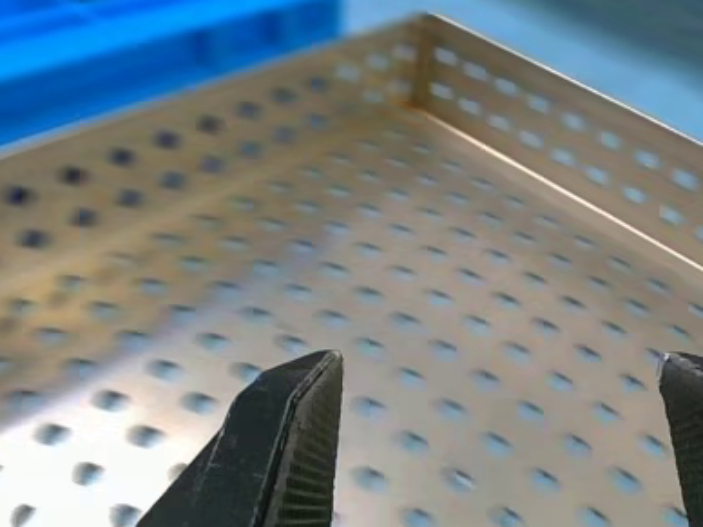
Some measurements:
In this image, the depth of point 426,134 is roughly 11.0 inches.
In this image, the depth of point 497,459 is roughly 6.7 inches.
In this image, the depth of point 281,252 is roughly 8.8 inches.
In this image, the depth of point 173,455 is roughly 6.6 inches.
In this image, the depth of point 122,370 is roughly 7.3 inches.
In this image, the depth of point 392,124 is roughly 11.2 inches.
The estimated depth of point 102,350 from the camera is 7.5 inches.
